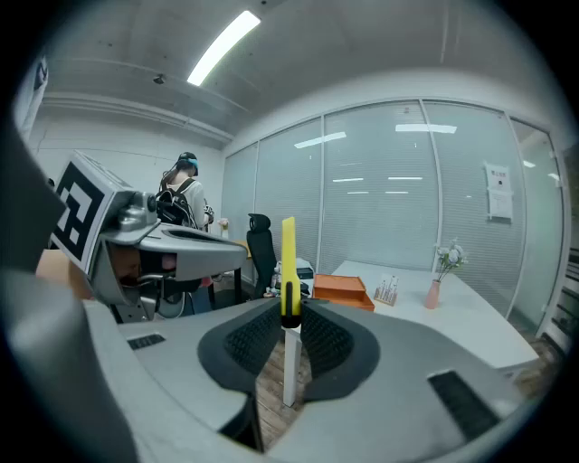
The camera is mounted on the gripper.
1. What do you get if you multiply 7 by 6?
Seven times six is 42.
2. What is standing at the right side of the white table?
A pink vase of flowers
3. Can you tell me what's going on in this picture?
A gripper holds up a yellow object in an office with frosted glass partitions, a white table with a vase of flowers, and a person wearing a backpack in the background.
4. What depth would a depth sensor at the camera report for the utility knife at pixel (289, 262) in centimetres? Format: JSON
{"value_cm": 12.3}
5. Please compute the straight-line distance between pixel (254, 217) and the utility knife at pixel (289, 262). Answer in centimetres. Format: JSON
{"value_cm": 109.6}
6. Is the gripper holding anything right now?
Yes, it is holding an upright yellow and black object that looks like a utility knife.
